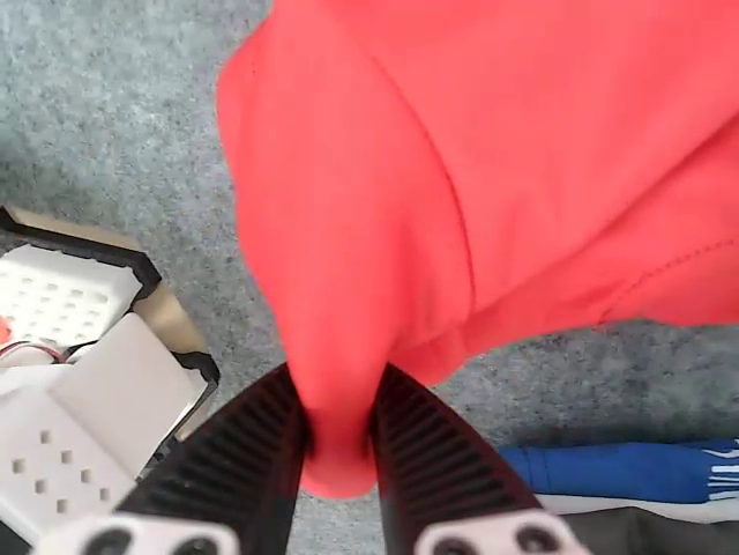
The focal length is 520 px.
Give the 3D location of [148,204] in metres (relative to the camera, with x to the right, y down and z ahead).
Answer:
(-0.089, -0.028, 0.199)

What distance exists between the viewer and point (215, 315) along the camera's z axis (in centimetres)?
22.1

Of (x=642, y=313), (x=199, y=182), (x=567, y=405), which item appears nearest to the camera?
(x=642, y=313)

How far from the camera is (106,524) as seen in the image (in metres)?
0.071

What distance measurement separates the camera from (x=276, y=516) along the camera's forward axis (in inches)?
3.42

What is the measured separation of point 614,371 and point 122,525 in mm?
180

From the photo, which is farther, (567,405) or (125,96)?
(567,405)

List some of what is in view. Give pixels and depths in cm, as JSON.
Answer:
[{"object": "blue garment", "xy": [624, 470], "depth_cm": 19.0}]

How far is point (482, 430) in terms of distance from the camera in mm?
228

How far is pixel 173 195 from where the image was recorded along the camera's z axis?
195 millimetres

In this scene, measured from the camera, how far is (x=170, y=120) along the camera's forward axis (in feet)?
0.591

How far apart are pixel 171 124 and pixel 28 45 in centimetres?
5.4

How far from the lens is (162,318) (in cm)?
23.1

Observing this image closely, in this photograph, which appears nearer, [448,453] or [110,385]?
[448,453]

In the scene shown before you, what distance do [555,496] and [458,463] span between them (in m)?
0.122

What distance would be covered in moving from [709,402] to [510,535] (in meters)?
0.167

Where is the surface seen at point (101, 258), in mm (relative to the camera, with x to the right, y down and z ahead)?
(-114, -8, 213)

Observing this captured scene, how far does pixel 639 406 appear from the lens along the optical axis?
0.206m
